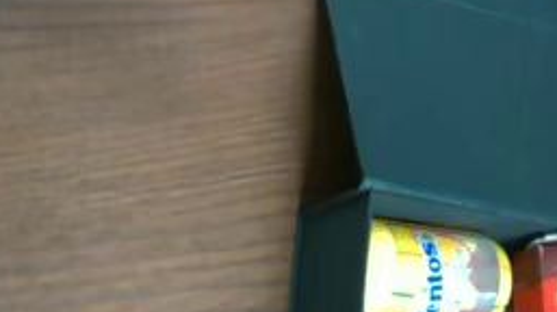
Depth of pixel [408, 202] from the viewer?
381 millimetres, roughly.
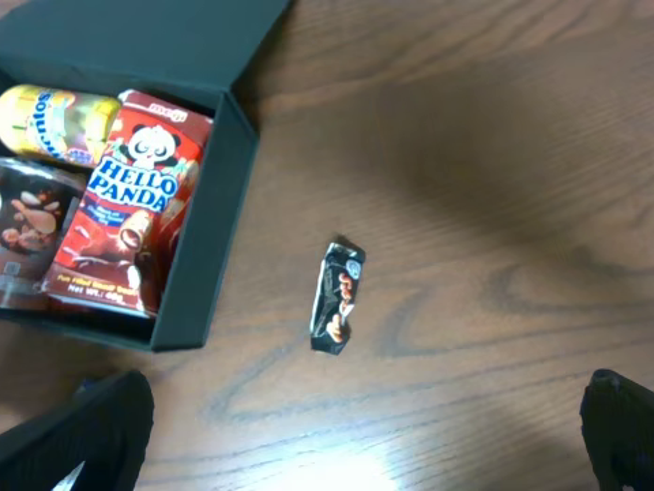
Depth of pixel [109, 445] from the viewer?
85 millimetres, roughly.
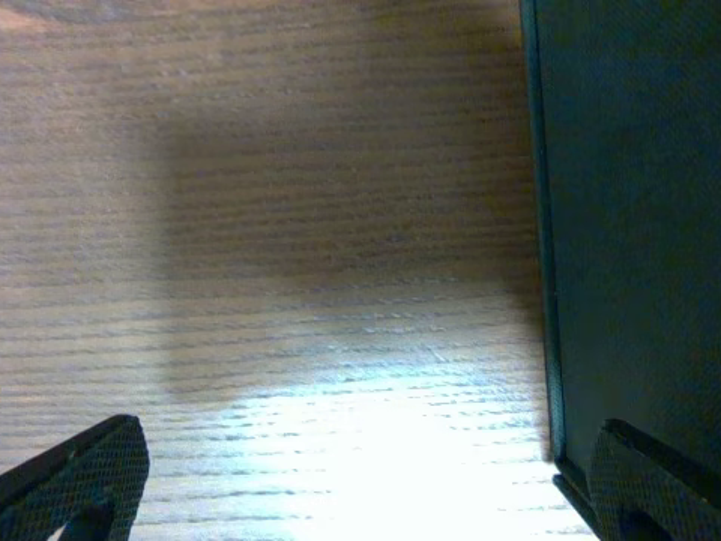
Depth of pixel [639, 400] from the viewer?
95 millimetres, roughly.
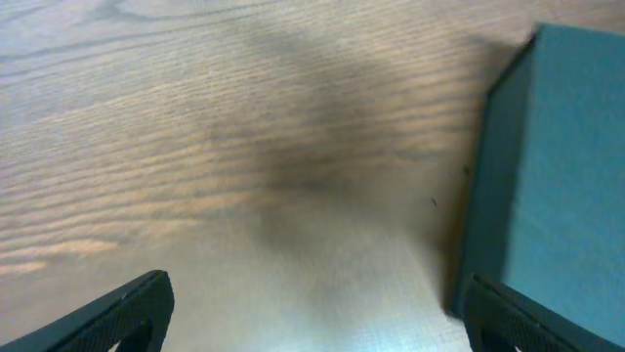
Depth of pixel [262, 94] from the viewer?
286 millimetres, roughly.
